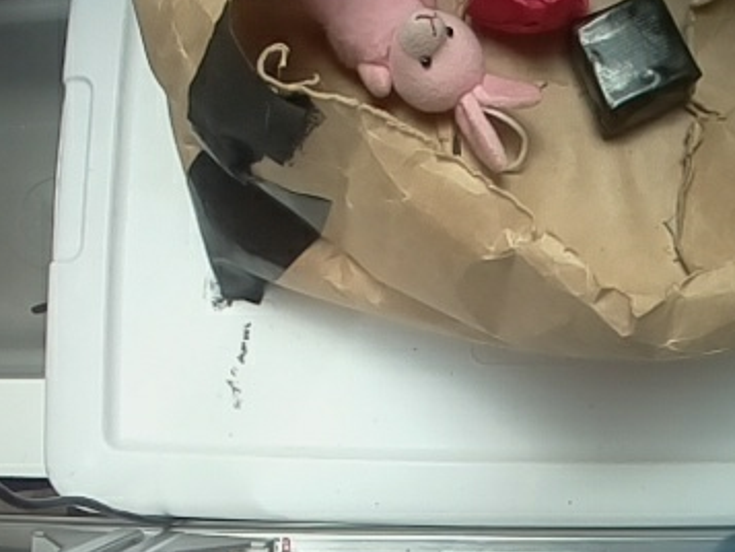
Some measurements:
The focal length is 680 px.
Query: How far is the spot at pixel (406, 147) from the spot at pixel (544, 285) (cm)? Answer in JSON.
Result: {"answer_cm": 4.6}
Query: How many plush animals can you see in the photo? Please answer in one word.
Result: One
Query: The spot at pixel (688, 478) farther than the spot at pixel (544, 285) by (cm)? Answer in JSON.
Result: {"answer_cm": 10.4}
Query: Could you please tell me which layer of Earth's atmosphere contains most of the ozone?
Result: The stratosphere
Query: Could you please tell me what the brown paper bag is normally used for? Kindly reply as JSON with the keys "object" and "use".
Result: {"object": "brown paper bag", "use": "holding and carrying items"}
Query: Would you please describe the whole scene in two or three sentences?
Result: A crumpled brown paper bag with black patches on its side rests on a white plastic surface with raised edges. A pink soft toy, a shiny dark box-shaped item and part of something red are visible in the upper part of the scene. A dark cable and some metallic parts can be seen along the bottom edge.
